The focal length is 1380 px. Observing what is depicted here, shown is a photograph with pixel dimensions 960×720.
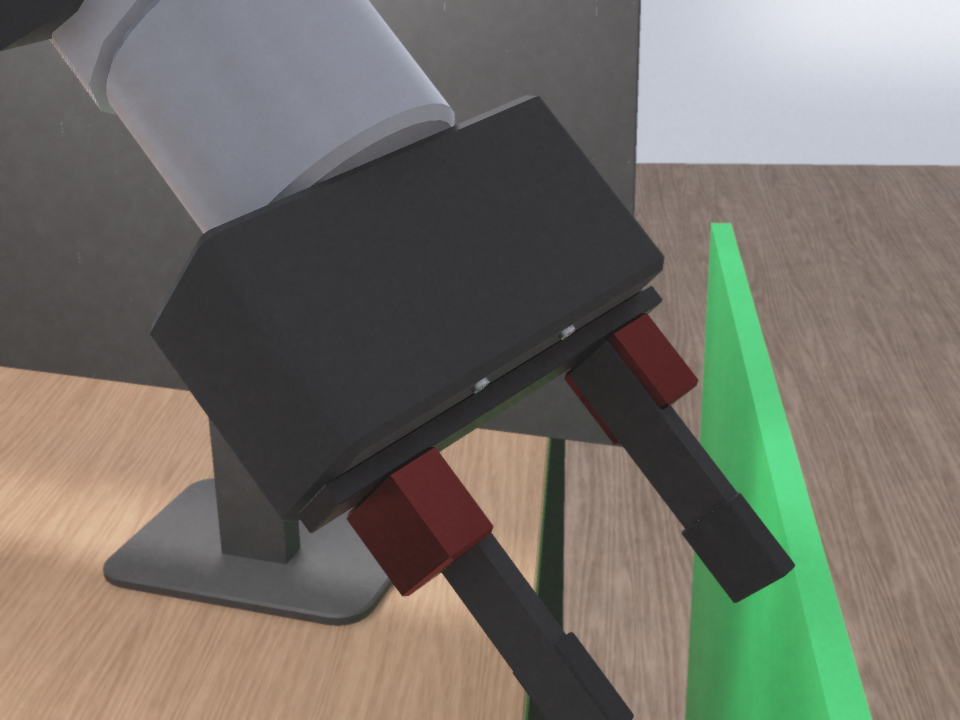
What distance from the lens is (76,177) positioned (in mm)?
1012

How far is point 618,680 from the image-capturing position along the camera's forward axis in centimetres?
208.8

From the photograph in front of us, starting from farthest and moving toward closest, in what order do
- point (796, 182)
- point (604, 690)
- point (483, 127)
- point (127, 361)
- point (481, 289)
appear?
point (796, 182) → point (127, 361) → point (483, 127) → point (481, 289) → point (604, 690)

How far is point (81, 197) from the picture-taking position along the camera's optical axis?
1.017 m

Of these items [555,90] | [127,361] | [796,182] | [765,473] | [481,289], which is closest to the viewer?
[481,289]

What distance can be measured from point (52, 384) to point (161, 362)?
1.309 feet

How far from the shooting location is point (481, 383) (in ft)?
1.109

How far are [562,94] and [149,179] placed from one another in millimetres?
315

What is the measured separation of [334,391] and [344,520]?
31.97 inches

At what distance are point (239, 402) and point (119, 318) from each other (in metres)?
0.746

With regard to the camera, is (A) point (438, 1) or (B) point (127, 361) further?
(B) point (127, 361)

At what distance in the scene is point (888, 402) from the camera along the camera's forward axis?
300.4cm

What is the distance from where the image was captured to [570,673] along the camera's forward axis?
32.4 cm

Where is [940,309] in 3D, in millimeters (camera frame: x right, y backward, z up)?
(1172, -3524, 129)

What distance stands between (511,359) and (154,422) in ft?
3.348

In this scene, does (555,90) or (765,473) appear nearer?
(555,90)

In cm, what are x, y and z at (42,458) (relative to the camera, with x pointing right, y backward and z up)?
(-39.3, -124.5, -8.9)

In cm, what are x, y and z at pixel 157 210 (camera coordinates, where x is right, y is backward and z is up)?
(-23.3, -100.0, 10.8)

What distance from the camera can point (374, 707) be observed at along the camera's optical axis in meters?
0.902

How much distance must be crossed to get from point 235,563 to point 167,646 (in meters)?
0.100

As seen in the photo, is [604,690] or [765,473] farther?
[765,473]

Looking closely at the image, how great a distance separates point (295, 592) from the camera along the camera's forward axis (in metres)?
1.013

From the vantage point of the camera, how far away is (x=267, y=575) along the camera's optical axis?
3.398ft
